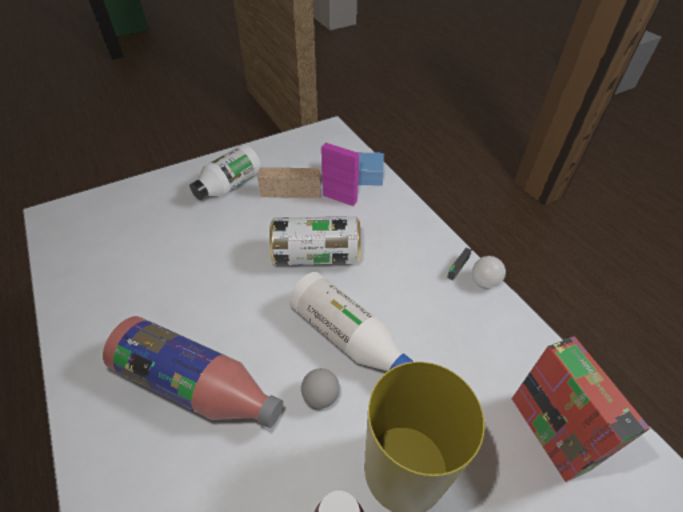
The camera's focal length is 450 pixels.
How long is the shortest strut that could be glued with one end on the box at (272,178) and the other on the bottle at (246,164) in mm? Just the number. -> 16
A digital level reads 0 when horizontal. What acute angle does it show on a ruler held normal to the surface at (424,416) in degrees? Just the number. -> 1
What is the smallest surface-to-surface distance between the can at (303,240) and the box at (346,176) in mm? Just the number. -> 71
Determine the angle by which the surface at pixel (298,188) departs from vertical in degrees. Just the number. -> 0
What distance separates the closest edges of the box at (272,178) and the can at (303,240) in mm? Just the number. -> 94
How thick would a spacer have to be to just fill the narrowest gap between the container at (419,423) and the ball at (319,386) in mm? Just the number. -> 54
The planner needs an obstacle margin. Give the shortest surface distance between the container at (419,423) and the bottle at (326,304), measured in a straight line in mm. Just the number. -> 42
